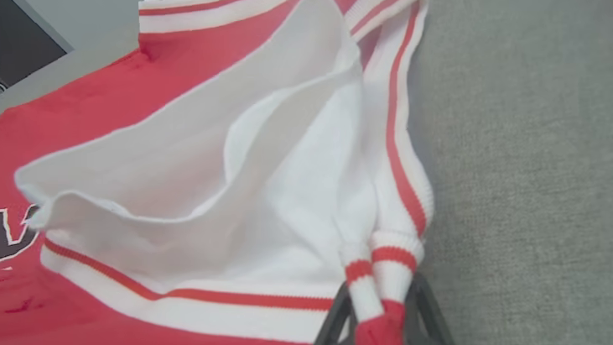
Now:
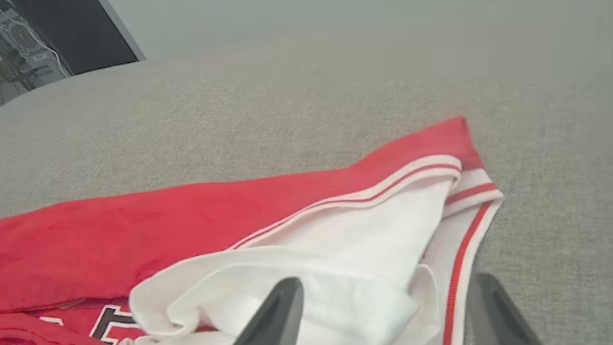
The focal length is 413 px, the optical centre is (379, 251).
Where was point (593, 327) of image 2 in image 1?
[547, 102]
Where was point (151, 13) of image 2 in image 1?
[82, 14]
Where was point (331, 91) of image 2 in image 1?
out of view
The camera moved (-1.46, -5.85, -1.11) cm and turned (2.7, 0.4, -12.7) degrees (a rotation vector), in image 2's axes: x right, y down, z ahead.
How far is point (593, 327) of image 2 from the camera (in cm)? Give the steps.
In image 1: (547, 102)
Lens distortion: small
With the camera's turn undone = (547, 102) rotated by (-2.7, -0.4, 12.7) degrees = (567, 163)
Disparity in y = 163 - 327 = -164 px
Pixels from centre = 163 - 251 = -88 px
Depth = (focal length × move down - pixels from centre × move ahead) / disparity = (413 × (-5.85) - (-88) × (-1.11)) / (-164) = (-2416.05 - 97.68) / (-164) = -2513.73 / (-164) = 15.3 cm
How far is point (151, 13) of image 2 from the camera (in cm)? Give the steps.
In image 1: (82, 14)
Lens distortion: too large to triangulate
Depth by eye ≈ 79.3 cm
